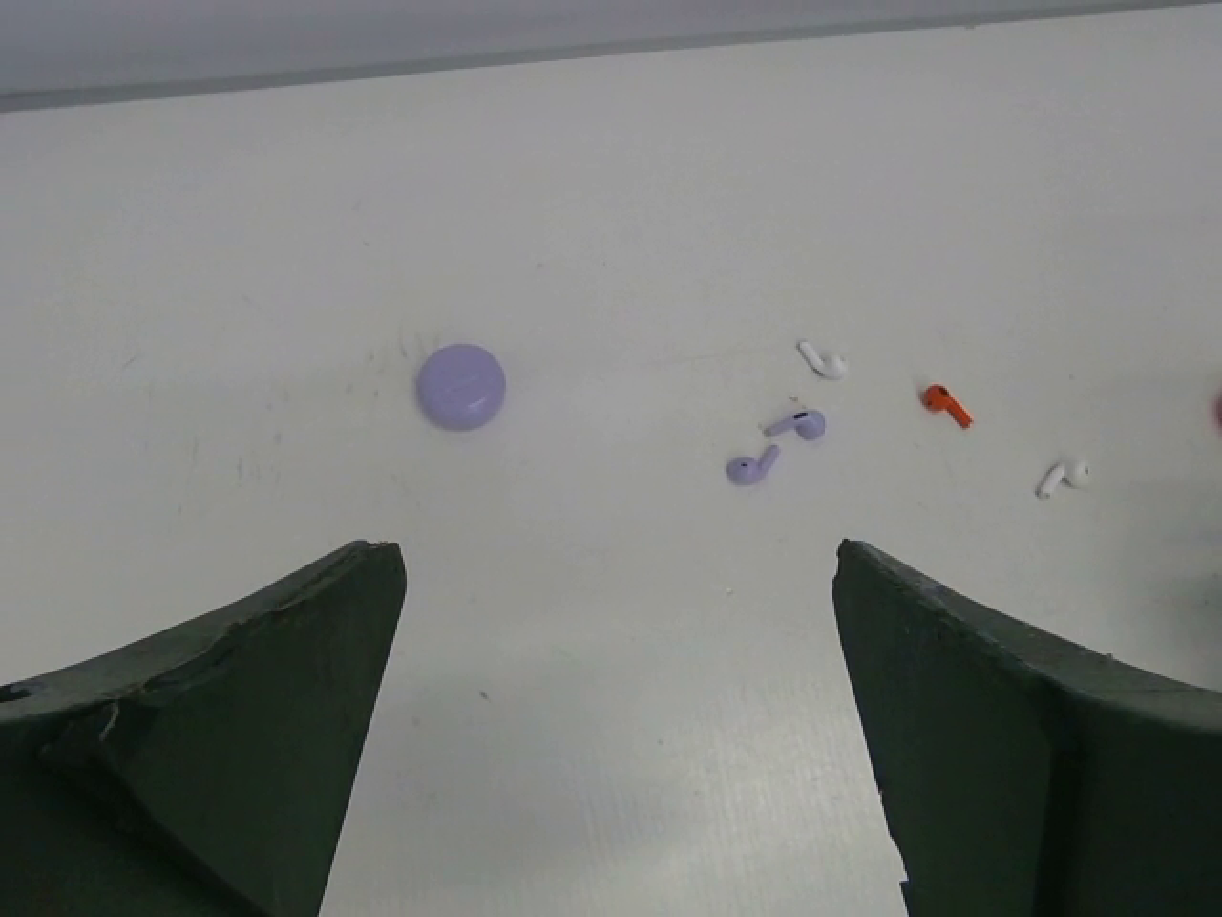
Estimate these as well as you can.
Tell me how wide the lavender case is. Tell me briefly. The real-world width of the lavender case is close to 0.048 m.
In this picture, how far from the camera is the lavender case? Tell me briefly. The depth of the lavender case is 0.411 m.
